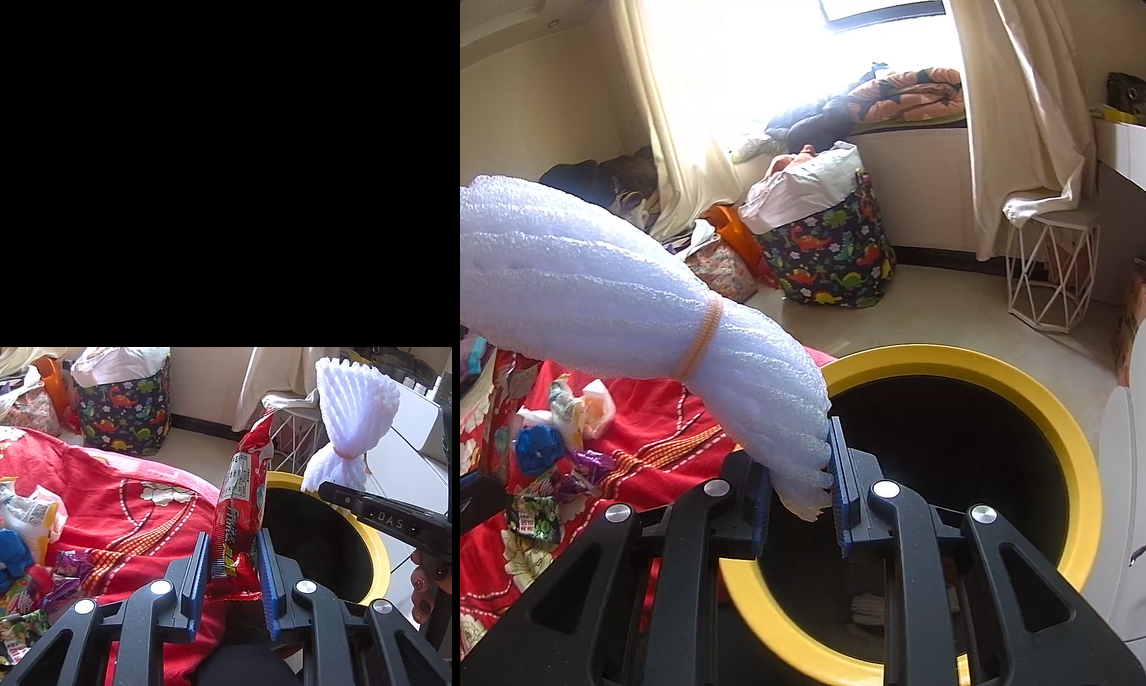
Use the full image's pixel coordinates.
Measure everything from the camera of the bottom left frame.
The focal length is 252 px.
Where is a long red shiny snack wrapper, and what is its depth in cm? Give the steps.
Location: (243, 503)
Edges: (216, 503), (264, 507)
Size in the image = √((264 - 216)² + (507 - 503)²) = 48 px
True size ≈ 2.4 cm
Distance = focal length · true size / size in the image = 252 · 2.4 / 48 = 12.6 cm
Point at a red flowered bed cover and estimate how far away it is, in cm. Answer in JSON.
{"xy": [133, 515], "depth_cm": 31.5}
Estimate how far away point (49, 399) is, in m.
1.164
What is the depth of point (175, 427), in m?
1.595
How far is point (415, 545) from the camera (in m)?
0.124
